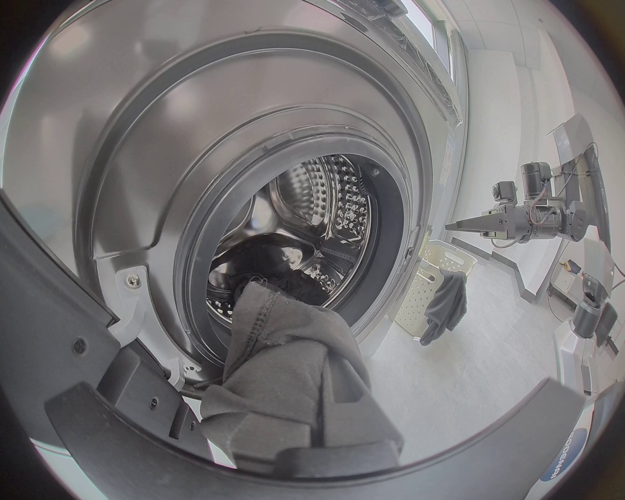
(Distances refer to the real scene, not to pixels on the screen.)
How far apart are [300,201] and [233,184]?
39.3 cm

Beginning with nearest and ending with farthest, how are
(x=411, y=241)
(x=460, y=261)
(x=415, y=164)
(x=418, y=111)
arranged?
(x=418, y=111), (x=415, y=164), (x=411, y=241), (x=460, y=261)

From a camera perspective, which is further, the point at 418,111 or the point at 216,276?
the point at 216,276

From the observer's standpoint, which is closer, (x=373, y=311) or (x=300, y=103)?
(x=300, y=103)

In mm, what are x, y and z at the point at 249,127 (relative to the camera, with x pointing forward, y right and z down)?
(85, -37, -73)

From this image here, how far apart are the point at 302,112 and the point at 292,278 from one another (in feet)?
1.415

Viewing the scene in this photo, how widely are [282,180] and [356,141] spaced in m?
0.314

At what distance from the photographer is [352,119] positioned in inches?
4.72

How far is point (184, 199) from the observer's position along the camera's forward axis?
0.081 metres

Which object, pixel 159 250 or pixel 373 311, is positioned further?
pixel 373 311

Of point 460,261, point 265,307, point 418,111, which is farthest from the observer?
point 460,261

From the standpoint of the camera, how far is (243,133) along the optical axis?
84 millimetres

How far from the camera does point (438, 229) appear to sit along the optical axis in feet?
5.426

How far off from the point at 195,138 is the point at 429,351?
2.930 ft

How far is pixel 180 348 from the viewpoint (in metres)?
0.113

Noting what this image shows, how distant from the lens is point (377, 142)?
0.462ft

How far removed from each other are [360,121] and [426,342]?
2.405 feet

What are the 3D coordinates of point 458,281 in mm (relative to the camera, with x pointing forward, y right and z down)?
(447, 490, 105)

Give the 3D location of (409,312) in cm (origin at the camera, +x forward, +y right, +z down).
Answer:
(63.5, 41.8, 27.0)

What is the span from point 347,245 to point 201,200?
1.442 ft

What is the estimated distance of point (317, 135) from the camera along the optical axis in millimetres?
106

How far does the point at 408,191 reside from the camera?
8.06 inches

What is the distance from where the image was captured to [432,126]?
0.175 m
